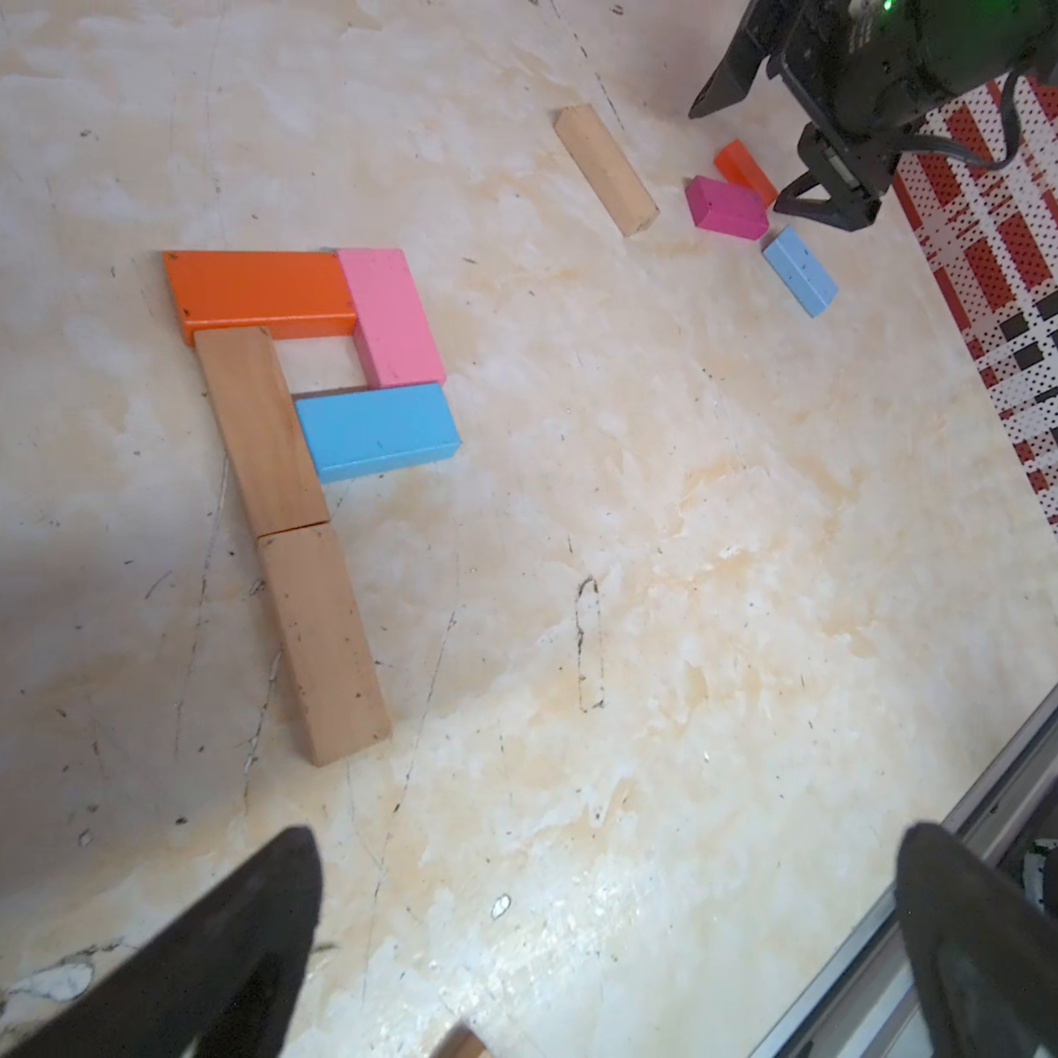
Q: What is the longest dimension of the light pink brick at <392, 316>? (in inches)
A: 2.4
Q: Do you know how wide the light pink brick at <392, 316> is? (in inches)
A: 1.2
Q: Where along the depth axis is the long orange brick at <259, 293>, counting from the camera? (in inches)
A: 8.9
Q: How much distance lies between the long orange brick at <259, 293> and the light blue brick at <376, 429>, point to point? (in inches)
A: 2.5
